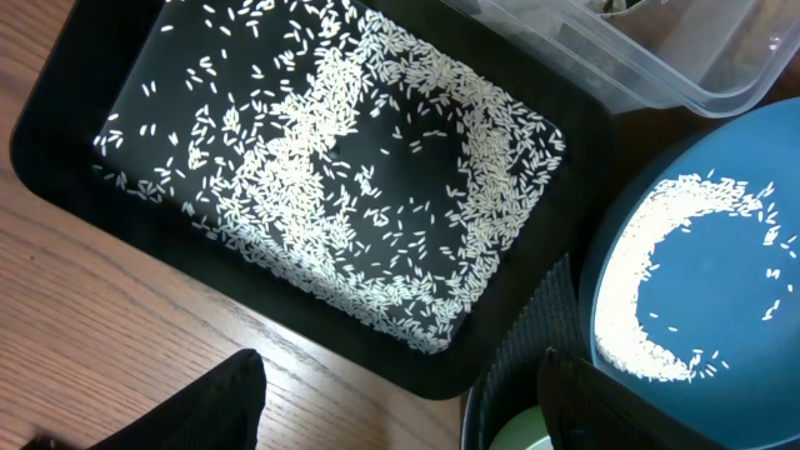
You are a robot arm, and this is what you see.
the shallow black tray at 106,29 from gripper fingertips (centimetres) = 23.9
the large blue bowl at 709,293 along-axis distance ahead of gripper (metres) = 0.147
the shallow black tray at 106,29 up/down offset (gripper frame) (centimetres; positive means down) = -7.2
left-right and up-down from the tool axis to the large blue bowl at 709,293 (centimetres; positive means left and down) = (-20.0, 8.3)
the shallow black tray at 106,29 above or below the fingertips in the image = above
